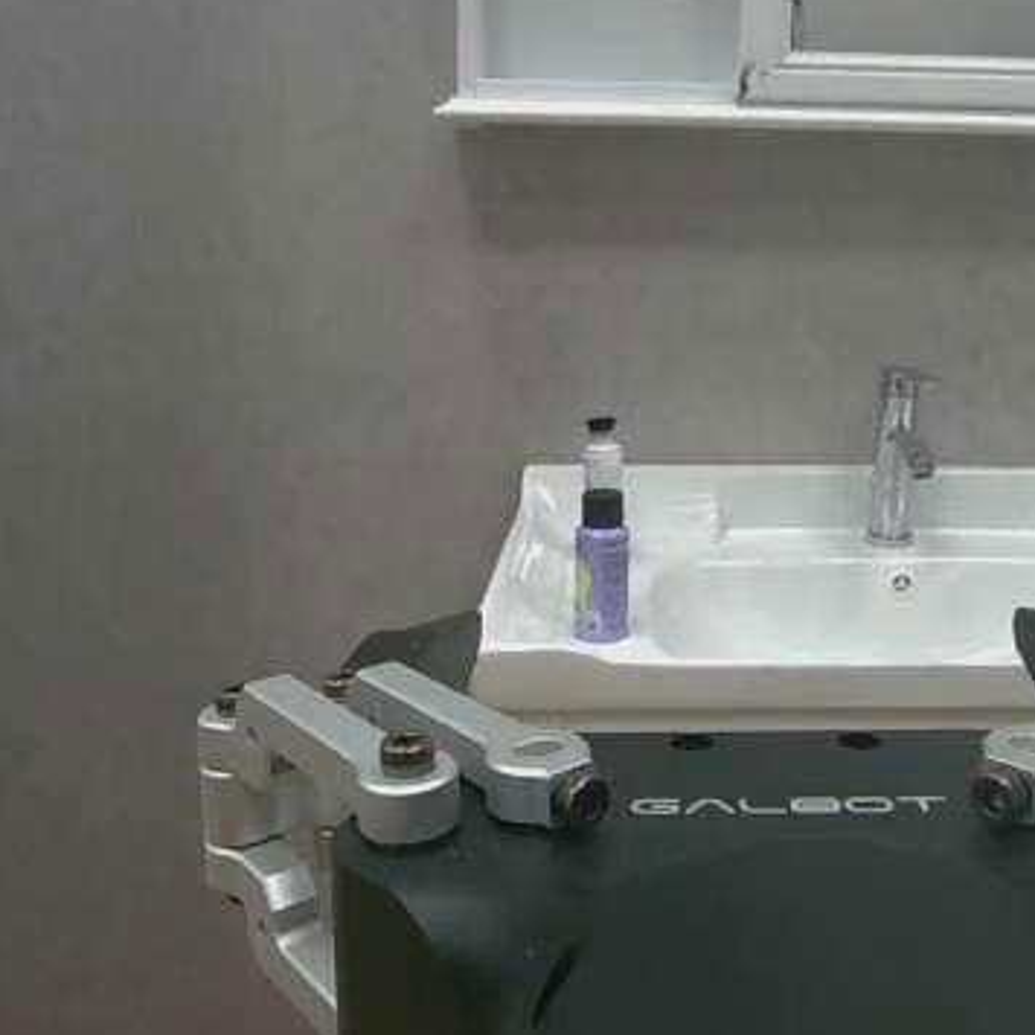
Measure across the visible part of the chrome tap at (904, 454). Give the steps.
True size ≈ 19.1 cm
Edge pixels: (896, 543), (912, 370)
Apparent size = √((912 − 896)² + (543 − 370)²) = 174 px
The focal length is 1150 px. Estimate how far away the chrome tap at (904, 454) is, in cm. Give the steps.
Depth = focal length × true size ÷ apparent size = 1150 × 19.1 ÷ 174 = 126.2 cm
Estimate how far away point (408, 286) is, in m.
1.253
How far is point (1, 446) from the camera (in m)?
1.267
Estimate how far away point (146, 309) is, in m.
1.248
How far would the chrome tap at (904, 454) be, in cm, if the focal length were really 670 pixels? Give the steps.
Depth = focal length × true size ÷ apparent size = 670 × 19.1 ÷ 174 = 73.5 cm
